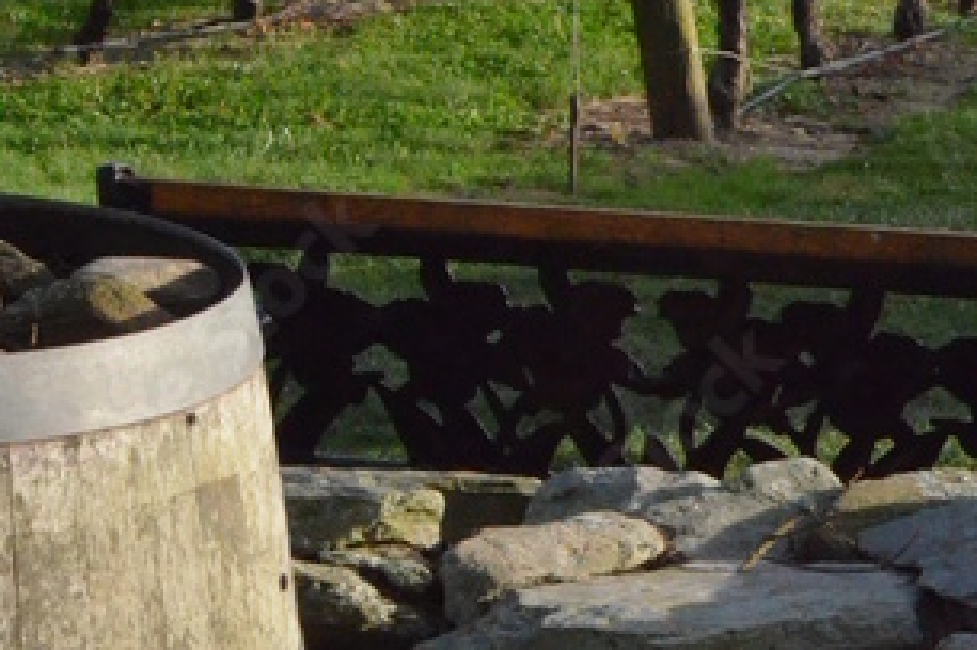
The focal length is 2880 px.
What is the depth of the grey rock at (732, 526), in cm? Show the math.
Edge pixels: (648, 507), (819, 501)
True size ≈ 23.3 cm
Apparent size = √((819 − 648)² + (507 − 501)²) = 171 px
Depth = focal length × true size / apparent size = 2880 × 23.3 / 171 = 392.4 cm
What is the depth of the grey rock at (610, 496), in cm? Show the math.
Edge pixels: (540, 485), (719, 501)
True size ≈ 25.8 cm
Apparent size = √((719 − 540)² + (501 − 485)²) = 180 px
Depth = focal length × true size / apparent size = 2880 × 25.8 / 180 = 412.8 cm
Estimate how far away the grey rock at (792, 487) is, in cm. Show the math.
Edge pixels: (747, 470), (838, 495)
True size ≈ 14.0 cm
Apparent size = √((838 − 747)² + (495 − 470)²) = 94 px
Depth = focal length × true size / apparent size = 2880 × 14.0 / 94 = 428.9 cm
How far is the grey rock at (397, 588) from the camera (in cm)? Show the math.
Edge pixels: (359, 546), (437, 622)
True size ≈ 14.2 cm
Apparent size = √((437 − 359)² + (622 − 546)²) = 109 px
Depth = focal length × true size / apparent size = 2880 × 14.2 / 109 = 375.2 cm
